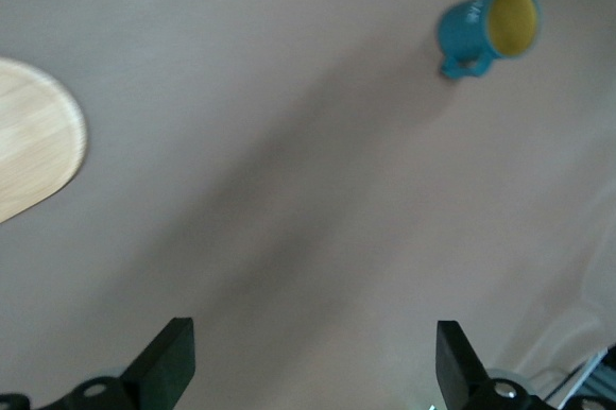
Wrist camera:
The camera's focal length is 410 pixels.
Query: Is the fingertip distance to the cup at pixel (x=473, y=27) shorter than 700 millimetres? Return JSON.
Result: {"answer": true}
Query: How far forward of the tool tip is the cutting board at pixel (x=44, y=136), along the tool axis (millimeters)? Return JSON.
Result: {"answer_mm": 228}
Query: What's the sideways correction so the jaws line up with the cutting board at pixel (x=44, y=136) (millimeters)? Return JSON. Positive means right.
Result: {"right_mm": -272}
